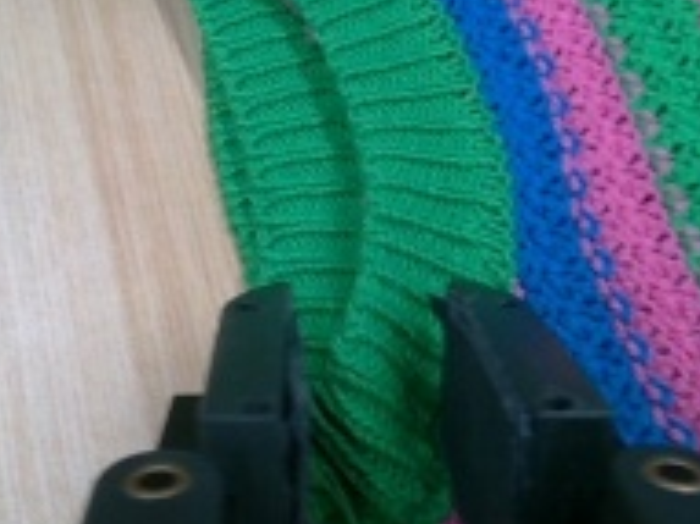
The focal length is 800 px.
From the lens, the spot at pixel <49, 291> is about 126 mm away.
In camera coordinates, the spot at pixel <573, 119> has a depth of 132 mm.
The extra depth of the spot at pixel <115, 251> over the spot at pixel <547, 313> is 26 mm.
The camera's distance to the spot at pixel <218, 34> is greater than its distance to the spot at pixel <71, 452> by 32 mm.
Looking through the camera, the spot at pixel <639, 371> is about 102 mm away.
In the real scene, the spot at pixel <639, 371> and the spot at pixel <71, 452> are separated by 80 mm, point to point.
